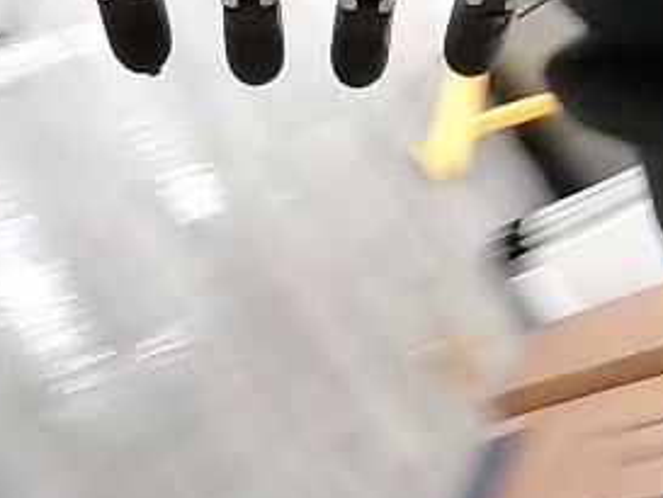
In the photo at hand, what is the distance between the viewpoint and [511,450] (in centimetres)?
104.2

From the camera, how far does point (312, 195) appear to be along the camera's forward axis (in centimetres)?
107.1

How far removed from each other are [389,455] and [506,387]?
0.902ft

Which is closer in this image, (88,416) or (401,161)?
(88,416)

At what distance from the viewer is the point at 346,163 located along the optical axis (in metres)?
1.173

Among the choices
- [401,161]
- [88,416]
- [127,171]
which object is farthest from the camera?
[401,161]

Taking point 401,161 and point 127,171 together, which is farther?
point 401,161

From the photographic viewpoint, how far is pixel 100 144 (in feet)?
2.672

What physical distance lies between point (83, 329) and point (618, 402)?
2.293ft

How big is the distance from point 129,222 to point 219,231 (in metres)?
0.131

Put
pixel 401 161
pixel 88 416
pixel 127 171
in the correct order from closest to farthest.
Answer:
pixel 88 416
pixel 127 171
pixel 401 161

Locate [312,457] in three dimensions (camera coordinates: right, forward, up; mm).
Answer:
(-22, 872, -242)

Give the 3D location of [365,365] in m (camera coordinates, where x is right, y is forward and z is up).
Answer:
(0.047, 1.006, -0.156)

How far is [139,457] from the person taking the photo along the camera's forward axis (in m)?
0.707

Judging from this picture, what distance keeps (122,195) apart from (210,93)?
0.804ft

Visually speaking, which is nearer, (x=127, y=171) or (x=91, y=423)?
(x=91, y=423)

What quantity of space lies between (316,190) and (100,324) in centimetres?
44.2

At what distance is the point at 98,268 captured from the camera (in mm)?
751

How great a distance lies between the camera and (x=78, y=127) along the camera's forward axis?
2.622ft

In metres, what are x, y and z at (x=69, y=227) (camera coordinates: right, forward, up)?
(-0.269, 0.743, 0.023)

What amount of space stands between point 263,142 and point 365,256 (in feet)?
0.760

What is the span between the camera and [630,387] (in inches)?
40.38

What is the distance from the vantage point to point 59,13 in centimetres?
84.3
